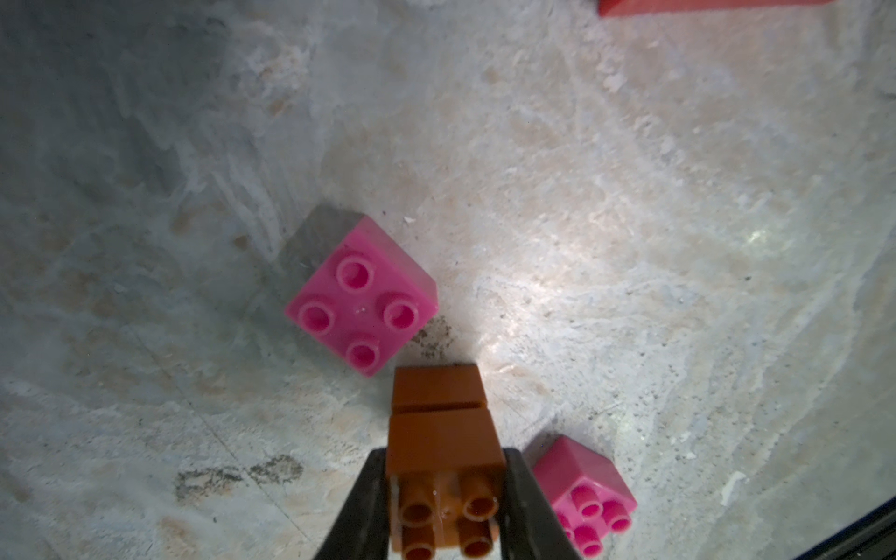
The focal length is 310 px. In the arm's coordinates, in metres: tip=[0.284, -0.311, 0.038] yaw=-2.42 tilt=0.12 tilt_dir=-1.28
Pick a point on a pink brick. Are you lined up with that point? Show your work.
Pink brick: at (360, 310)
Where the gripper would land: (442, 462)
Offset right in the picture ≈ -0.023 m
Offset up in the picture ≈ 0.044 m
Picture right, in the arm's axes = (cos(yaw), sin(yaw)) = (cos(-2.42), sin(-2.42)) = (-0.751, -0.661)
Picture up, in the arm's axes = (-sin(yaw), cos(yaw)) = (0.661, -0.751)
Move = offset right · picture right + offset up · picture up = -0.023 · (-0.751, -0.661) + 0.044 · (0.661, -0.751) = (0.046, -0.018) m
Goal = tip + move = (0.284, -0.311) + (0.046, -0.018) = (0.330, -0.329) m
Distance to move = √(0.046² + (-0.018)²) = 0.049 m
Lined up (within 0.02 m)? 0.049 ≥ 0.02, so no
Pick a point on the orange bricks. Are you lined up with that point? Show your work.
Orange bricks: at (439, 416)
Where the gripper would land: (442, 462)
Offset right in the picture ≈ -0.001 m
Offset up in the picture ≈ 0.016 m
Picture right, in the arm's axes = (cos(yaw), sin(yaw)) = (cos(-2.42), sin(-2.42)) = (-0.751, -0.661)
Picture up, in the arm's axes = (-sin(yaw), cos(yaw)) = (0.661, -0.751)
Move = offset right · picture right + offset up · picture up = -0.001 · (-0.751, -0.661) + 0.016 · (0.661, -0.751) = (0.011, -0.011) m
Goal = tip + move = (0.284, -0.311) + (0.011, -0.011) = (0.295, -0.322) m
Distance to move = √(0.011² + (-0.011)²) = 0.016 m
Lined up (within 0.02 m)? 0.016 < 0.02, so yes
